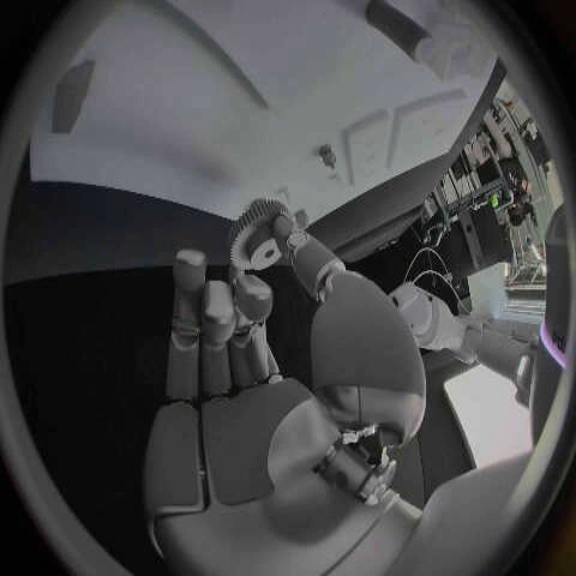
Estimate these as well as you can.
range to pixel <364, 133>:
12.8 centimeters
pixel <197, 135> observed depth:
8.7 centimeters
distance from camera to pixel <406, 145>:
15.5 centimeters
pixel <402, 198> distance to camera:
39.2 centimeters
more remote of pixel <262, 115> and pixel <342, 177>:
Pixel <342, 177>
